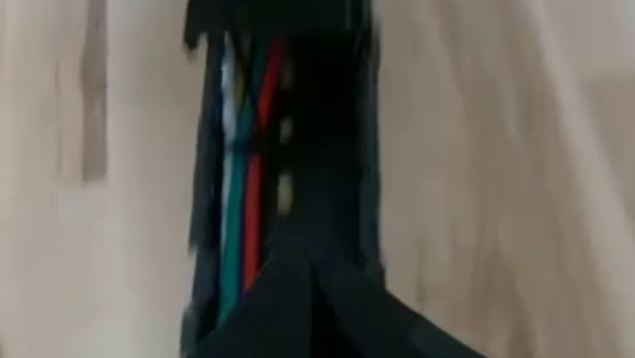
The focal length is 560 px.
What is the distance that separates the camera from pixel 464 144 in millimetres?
208

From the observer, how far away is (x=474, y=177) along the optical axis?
203mm

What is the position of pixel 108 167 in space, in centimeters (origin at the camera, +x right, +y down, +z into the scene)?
(-7.7, -0.4, 19.7)

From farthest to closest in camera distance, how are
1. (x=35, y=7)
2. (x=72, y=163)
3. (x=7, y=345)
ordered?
(x=35, y=7), (x=72, y=163), (x=7, y=345)

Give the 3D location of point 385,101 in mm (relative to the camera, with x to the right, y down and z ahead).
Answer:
(25, -29, 213)

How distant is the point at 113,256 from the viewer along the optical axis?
0.185 meters

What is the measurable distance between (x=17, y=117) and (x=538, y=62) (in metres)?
0.202

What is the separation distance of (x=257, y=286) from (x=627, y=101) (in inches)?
7.34

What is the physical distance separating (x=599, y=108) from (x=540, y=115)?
0.074ft

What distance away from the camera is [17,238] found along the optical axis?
0.185 meters

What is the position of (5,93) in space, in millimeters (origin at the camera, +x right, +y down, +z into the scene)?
(-123, -34, 207)

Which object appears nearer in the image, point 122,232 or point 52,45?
point 122,232

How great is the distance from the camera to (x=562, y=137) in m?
0.210

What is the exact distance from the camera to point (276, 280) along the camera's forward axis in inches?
3.45

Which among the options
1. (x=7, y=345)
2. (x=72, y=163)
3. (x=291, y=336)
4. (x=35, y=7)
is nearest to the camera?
(x=291, y=336)

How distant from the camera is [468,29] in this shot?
227 mm

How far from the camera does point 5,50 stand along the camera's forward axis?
0.702 ft

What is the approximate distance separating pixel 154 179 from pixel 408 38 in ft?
0.371

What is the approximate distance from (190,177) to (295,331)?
135mm

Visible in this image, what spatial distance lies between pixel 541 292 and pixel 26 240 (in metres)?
0.175

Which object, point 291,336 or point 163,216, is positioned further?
point 163,216

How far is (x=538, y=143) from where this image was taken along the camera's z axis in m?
0.209

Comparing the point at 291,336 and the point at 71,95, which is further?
the point at 71,95
